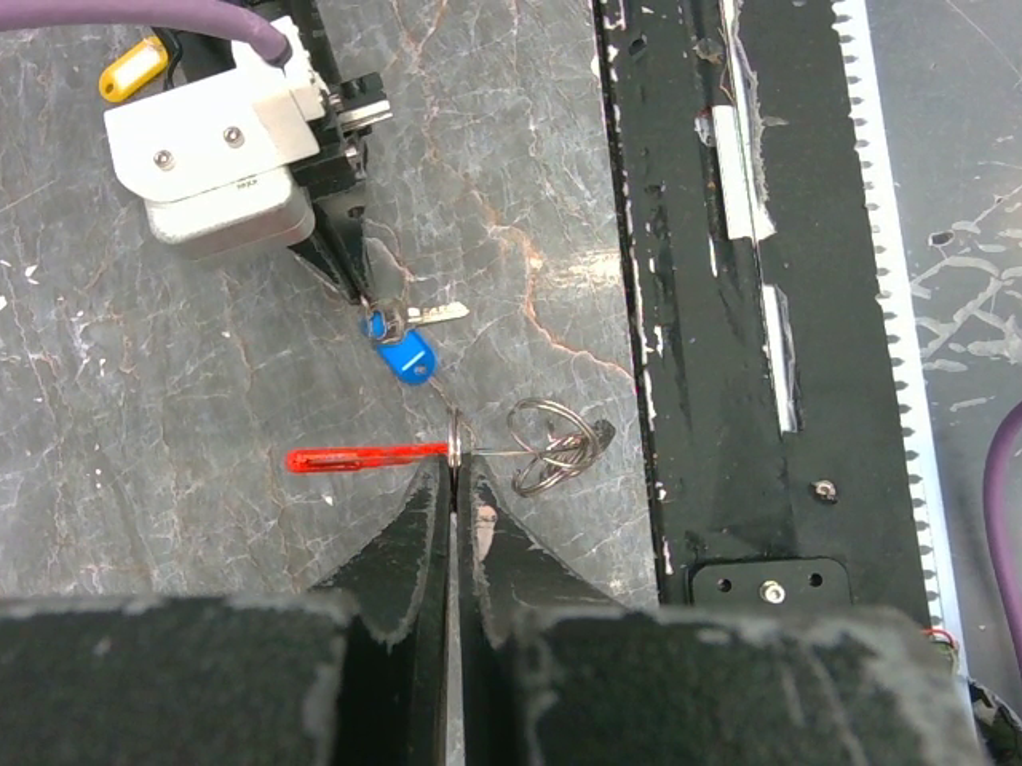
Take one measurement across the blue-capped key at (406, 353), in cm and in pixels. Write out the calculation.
Actual span ≈ 4.5 cm
Opposite edges: (372, 313), (428, 379)
Span in the image = sqrt((428 - 372)^2 + (379 - 313)^2) = 87 px
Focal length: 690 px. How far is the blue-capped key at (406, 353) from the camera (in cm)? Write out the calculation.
Distance from the camera = focal length * actual span / span in the image = 690 * 4.5 / 87 = 35.7 cm
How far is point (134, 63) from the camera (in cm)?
38.7
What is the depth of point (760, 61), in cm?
34.4
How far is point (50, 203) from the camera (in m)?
0.40
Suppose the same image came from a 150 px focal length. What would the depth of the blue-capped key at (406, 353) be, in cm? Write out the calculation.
Distance from the camera = focal length * actual span / span in the image = 150 * 4.5 / 87 = 7.8 cm
